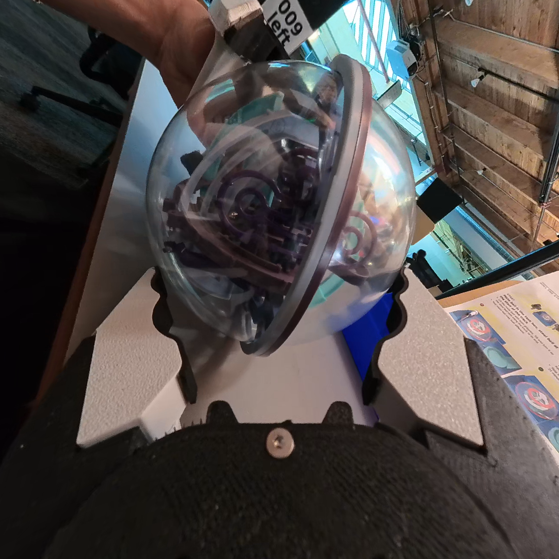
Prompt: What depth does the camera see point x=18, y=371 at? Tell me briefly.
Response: Along the camera's viewing axis, point x=18, y=371 is 12.1 cm out.

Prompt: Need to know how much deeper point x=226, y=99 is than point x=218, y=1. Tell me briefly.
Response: Point x=226, y=99 is more remote from the camera than point x=218, y=1 by 2.0 cm.

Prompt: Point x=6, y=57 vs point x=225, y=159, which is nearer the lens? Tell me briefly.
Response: Between point x=6, y=57 and point x=225, y=159, the one that comes first in depth is point x=225, y=159.

